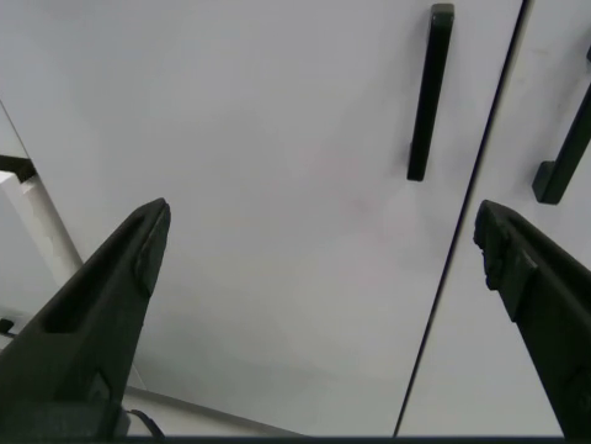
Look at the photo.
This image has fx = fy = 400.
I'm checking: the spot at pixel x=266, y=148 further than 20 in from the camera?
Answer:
no
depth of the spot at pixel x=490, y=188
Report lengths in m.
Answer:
0.268 m
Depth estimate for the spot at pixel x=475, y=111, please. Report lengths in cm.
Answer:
24.2 cm
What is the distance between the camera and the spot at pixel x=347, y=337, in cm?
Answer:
40.8 cm
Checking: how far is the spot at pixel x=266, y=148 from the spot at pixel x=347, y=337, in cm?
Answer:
21.5 cm
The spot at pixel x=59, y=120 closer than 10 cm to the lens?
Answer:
no
